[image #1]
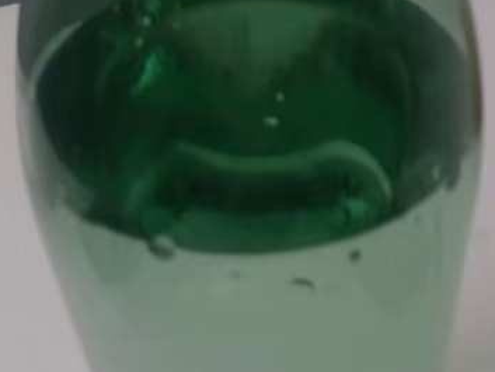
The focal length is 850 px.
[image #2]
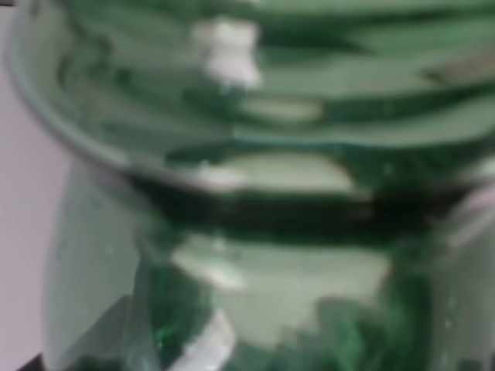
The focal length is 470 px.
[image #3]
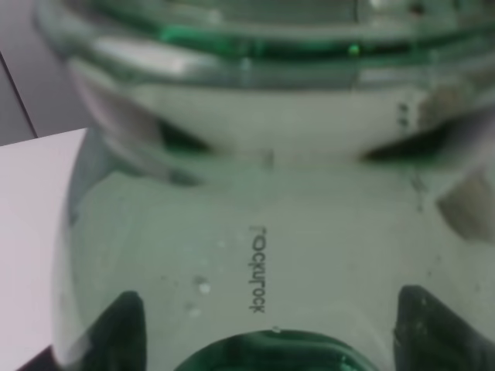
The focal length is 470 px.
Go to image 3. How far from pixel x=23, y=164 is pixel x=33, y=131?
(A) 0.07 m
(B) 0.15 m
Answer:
(B) 0.15 m
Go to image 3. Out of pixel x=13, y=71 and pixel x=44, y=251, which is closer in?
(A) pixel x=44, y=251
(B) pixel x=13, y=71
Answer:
(A) pixel x=44, y=251
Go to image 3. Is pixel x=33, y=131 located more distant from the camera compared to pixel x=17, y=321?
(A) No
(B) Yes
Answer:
(B) Yes
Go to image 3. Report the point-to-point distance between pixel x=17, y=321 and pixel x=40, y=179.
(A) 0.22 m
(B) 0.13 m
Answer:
(B) 0.13 m
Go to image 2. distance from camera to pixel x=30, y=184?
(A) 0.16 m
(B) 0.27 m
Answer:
(B) 0.27 m
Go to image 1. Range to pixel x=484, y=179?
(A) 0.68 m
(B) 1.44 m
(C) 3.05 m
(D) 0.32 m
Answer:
(D) 0.32 m
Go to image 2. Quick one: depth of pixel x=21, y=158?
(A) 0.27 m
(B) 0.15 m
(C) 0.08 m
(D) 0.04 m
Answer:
(A) 0.27 m
